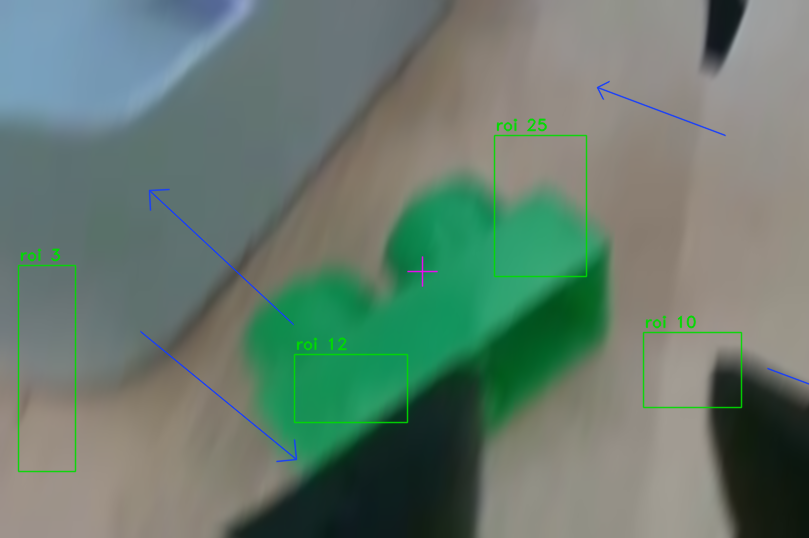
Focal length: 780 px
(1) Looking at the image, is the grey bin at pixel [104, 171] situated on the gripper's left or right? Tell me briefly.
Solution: Left for the grey bin at pixel [104, 171].
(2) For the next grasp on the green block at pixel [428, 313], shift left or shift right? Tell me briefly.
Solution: left
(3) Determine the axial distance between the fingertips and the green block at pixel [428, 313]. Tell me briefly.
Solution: Roughly 2.1 centimetres.
